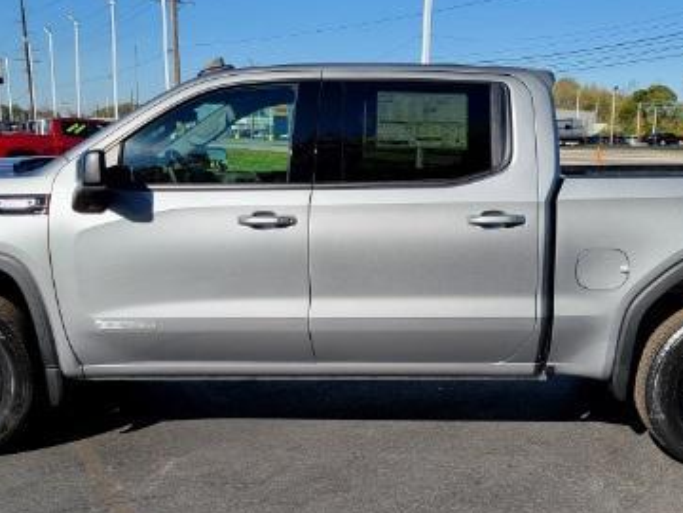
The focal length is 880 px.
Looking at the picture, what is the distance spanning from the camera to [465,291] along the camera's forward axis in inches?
169

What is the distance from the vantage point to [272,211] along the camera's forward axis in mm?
4304

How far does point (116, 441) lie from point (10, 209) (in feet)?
4.51

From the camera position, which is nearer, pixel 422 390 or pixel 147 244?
pixel 147 244

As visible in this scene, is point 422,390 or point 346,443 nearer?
point 346,443

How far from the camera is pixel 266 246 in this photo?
431 centimetres

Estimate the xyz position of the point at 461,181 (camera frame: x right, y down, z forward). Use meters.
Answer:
(0.59, -0.36, 4.33)

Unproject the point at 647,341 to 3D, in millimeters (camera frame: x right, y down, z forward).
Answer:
(1577, 433, 4462)

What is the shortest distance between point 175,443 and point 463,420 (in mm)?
1682

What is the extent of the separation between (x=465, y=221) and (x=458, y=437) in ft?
4.40

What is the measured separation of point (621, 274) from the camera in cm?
426

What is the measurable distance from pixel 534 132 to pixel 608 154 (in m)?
49.2

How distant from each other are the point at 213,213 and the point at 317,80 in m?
0.87

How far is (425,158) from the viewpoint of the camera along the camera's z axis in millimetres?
4400

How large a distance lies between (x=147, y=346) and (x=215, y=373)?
37 centimetres

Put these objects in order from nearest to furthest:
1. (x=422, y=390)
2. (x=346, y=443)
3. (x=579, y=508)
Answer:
(x=579, y=508)
(x=346, y=443)
(x=422, y=390)

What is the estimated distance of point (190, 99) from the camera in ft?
14.7

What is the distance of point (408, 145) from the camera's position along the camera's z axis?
14.5 feet

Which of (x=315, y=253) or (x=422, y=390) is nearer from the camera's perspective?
(x=315, y=253)

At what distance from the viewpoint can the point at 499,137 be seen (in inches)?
173

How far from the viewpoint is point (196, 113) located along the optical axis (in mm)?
4480

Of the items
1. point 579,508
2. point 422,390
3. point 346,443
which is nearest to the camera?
point 579,508

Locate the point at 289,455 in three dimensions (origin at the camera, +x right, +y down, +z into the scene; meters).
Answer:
(-0.28, 1.05, 4.61)
